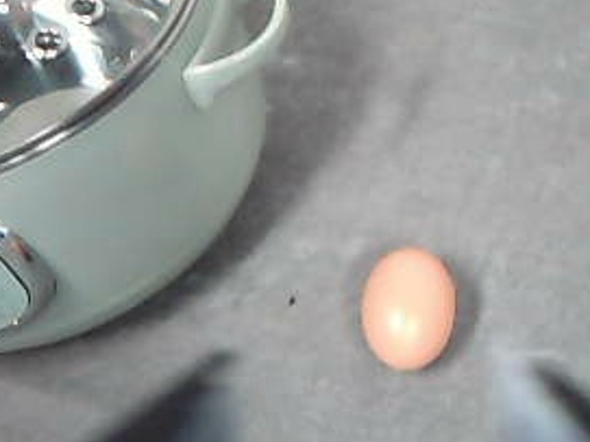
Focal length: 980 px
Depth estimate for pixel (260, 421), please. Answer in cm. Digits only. 44.9
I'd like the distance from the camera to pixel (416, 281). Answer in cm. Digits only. 43.3
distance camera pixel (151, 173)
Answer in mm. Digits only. 426
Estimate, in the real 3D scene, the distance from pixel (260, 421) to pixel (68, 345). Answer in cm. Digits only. 10.8
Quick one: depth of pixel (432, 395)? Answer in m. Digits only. 0.439
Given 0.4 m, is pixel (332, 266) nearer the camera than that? nope
